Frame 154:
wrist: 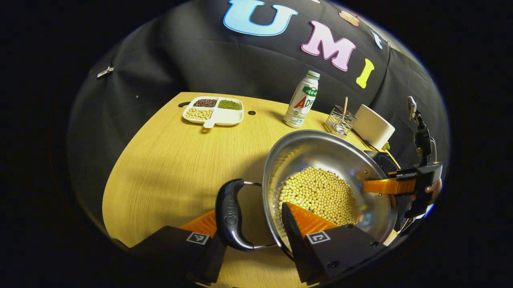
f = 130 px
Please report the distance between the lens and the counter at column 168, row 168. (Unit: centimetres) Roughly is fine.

17cm

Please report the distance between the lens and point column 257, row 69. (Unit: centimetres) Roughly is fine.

47cm

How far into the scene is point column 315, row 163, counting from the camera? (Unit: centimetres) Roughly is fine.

24cm

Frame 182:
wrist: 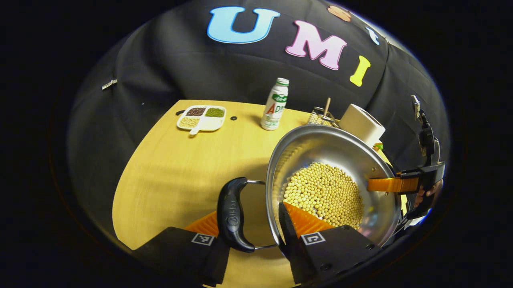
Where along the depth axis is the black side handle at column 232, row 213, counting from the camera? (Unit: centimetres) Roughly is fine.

9cm

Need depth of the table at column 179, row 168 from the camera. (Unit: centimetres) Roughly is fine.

26cm

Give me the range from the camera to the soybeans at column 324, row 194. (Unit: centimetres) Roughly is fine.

19cm

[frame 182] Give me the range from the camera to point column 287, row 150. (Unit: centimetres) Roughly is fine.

19cm

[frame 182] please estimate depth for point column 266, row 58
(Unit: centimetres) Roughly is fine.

48cm

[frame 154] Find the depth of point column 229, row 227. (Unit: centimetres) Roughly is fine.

7cm

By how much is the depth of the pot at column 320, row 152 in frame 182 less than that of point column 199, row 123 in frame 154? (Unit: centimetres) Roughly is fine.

5cm

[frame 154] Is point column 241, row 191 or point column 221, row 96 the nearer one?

Point column 241, row 191

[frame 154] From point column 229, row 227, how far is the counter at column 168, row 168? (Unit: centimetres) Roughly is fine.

16cm

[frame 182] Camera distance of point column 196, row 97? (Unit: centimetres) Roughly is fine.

55cm

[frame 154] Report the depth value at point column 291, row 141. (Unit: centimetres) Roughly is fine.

19cm

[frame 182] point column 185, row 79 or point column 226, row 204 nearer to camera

Point column 226, row 204

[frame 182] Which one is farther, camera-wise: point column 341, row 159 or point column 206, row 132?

Point column 206, row 132

